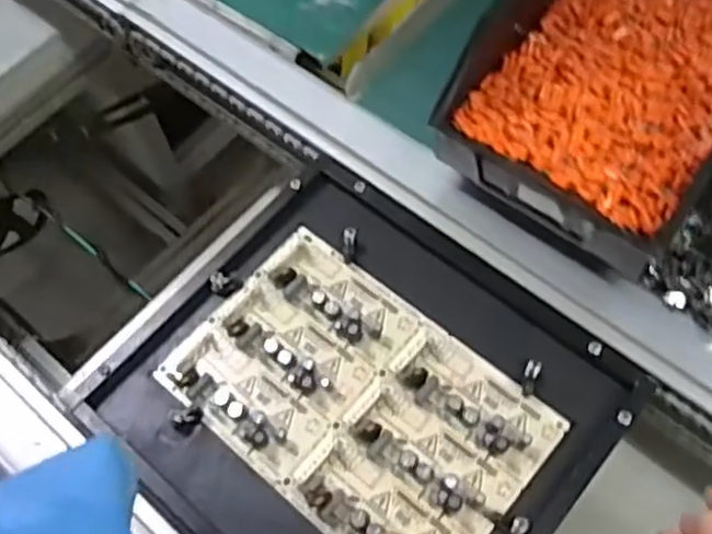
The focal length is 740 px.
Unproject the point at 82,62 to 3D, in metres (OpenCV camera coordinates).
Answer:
(-0.284, -0.212, 0.767)

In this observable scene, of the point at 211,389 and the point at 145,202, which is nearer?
the point at 211,389

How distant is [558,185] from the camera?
42.8 cm

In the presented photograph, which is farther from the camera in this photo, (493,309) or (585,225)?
(493,309)

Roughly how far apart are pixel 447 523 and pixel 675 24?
326mm

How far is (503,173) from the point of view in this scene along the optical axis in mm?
439

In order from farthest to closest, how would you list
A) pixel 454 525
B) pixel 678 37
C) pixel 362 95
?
pixel 362 95
pixel 678 37
pixel 454 525

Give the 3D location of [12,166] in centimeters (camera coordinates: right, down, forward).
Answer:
(-58.9, -17.1, 125.9)

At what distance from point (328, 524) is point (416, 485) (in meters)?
0.05

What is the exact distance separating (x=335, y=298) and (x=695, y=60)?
254 millimetres

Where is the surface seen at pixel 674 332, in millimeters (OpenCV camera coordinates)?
(187, 38, 437)

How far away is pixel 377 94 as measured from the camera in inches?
21.00

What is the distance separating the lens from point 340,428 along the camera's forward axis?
1.394ft

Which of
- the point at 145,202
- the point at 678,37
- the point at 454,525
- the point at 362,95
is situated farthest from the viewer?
the point at 145,202

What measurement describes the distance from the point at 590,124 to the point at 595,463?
19.7cm

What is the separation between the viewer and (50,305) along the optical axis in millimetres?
1369

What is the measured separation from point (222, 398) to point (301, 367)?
50 mm

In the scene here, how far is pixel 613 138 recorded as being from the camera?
0.44 meters

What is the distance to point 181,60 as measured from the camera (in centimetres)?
56.9

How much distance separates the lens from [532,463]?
41.1cm

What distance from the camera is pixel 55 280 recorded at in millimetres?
1359

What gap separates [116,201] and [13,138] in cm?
52.4

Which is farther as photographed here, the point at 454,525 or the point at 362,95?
the point at 362,95
